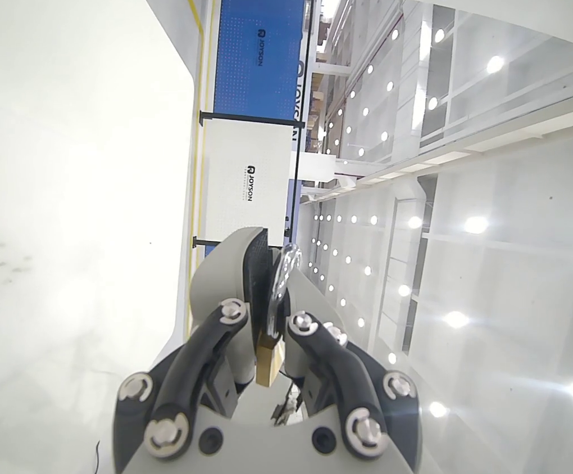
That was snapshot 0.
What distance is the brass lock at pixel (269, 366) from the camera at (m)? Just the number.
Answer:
0.12
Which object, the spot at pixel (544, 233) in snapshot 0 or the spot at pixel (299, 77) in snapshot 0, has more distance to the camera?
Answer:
spot at pixel (544, 233) in snapshot 0
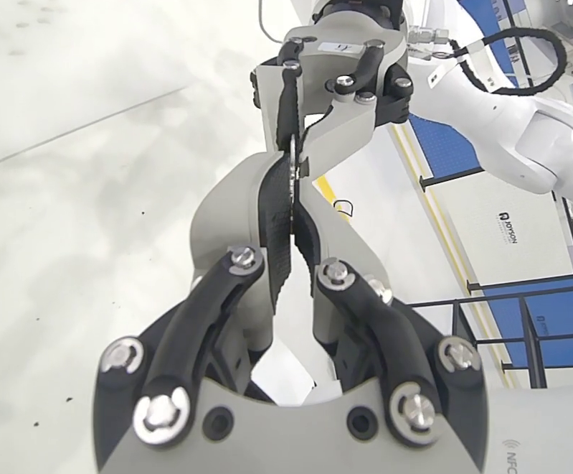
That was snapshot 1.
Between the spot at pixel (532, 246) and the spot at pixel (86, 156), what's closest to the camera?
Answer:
spot at pixel (86, 156)
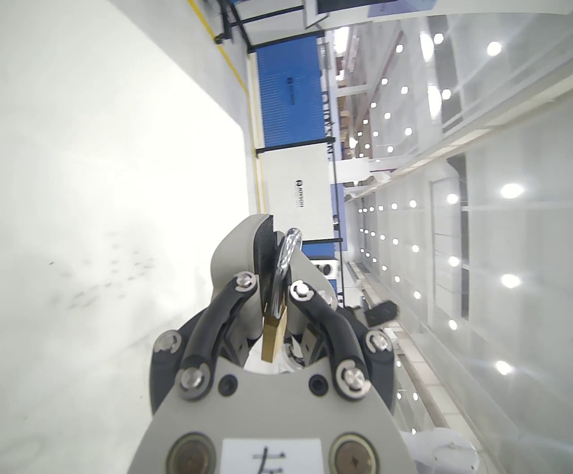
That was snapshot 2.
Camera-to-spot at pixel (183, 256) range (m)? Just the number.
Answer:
0.35
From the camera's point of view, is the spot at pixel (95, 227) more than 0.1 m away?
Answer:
yes
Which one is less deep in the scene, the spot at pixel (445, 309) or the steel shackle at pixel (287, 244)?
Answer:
steel shackle at pixel (287, 244)
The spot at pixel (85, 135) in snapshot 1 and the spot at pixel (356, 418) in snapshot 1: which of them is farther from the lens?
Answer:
spot at pixel (85, 135) in snapshot 1
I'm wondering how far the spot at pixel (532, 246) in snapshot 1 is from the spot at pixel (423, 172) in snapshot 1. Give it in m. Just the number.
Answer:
1.31
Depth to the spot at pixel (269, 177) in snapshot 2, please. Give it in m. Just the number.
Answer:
2.85
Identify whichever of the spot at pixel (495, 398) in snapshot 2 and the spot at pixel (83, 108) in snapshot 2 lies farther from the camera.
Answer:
spot at pixel (495, 398) in snapshot 2
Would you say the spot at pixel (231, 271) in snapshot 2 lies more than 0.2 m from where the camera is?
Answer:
no
